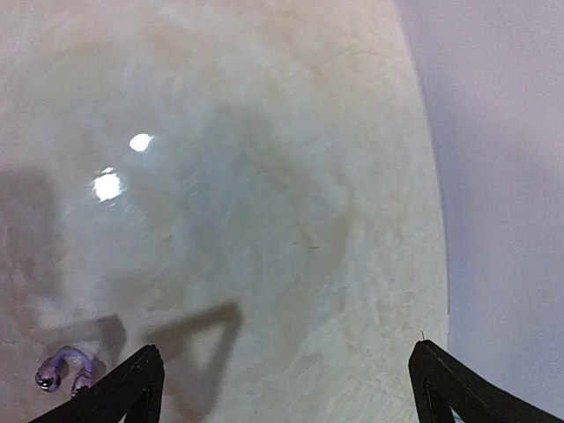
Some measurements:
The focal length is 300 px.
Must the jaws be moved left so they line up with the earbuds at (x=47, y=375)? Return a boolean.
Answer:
true
